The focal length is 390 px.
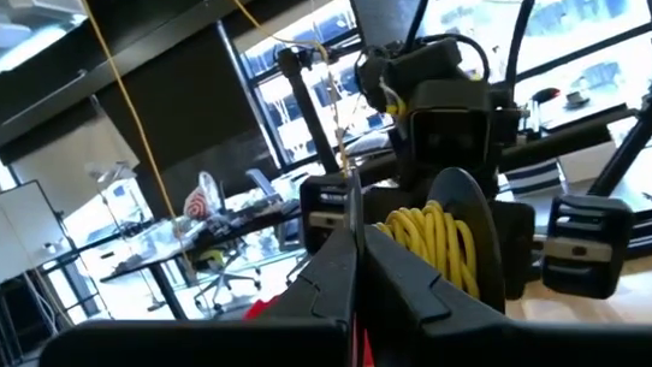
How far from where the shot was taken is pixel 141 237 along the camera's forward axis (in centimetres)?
282.3

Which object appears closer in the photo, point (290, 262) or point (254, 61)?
point (254, 61)

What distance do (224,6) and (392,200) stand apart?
319.9 centimetres

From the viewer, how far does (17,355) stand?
3.451 m

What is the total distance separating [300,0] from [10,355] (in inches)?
158.00

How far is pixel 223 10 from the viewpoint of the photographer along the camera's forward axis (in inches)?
118.39

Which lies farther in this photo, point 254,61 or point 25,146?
point 25,146

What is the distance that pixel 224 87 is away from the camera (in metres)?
3.270

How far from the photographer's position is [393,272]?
76mm

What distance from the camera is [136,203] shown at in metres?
3.684

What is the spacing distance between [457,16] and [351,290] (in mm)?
3224

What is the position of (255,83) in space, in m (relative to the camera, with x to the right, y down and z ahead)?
(-0.595, -0.841, 3.264)

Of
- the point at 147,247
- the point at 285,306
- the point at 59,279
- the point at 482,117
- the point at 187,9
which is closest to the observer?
the point at 285,306

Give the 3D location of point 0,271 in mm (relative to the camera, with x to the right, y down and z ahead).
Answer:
(-2926, 790, 3366)

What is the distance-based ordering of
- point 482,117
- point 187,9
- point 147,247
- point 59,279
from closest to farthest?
point 482,117 → point 147,247 → point 187,9 → point 59,279

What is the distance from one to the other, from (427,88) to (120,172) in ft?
13.034

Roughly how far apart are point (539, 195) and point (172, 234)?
259.9cm

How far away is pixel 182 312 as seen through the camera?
3.110 meters

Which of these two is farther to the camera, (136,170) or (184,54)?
(136,170)

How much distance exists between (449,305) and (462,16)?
3230 millimetres

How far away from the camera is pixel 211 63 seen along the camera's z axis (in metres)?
3.217

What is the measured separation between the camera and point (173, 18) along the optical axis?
10.126 ft

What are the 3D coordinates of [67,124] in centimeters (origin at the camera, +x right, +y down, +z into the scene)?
(-246.4, -56.3, 360.6)
